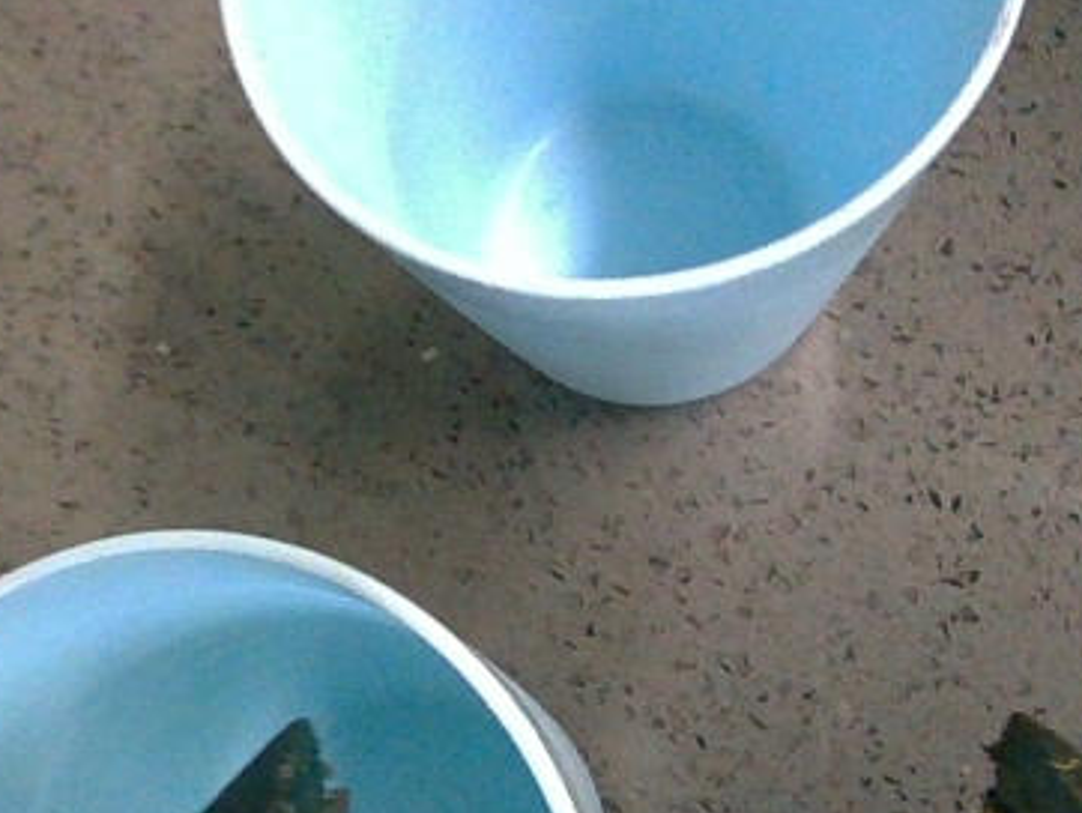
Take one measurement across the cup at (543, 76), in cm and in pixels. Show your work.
Actual size ≈ 6.8 cm
Edges: (240, 76), (990, 76)
Apparent size = 990 - 240 = 750 px
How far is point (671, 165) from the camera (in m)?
0.192
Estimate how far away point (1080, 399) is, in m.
0.180
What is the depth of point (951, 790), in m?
0.173
